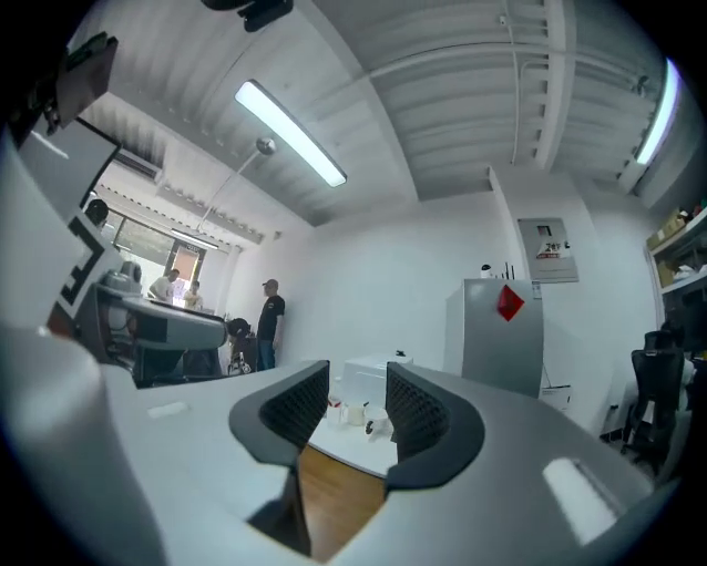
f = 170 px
- Kindly provide the distance between the spot at x=283, y=258 and the spot at x=315, y=312. Report lengths in feet. A rough figure will do. Number only.
= 5
- Camera-to-spot at x=315, y=312 range? Report lengths in feet. A rough figure will do. Number only.
= 7
- Between the spot at x=327, y=259 and the spot at x=431, y=236, which is nearer the lens?
= spot at x=431, y=236
- From where the camera stands, is the spot at x=386, y=237 or the spot at x=263, y=208 closer?
= spot at x=386, y=237
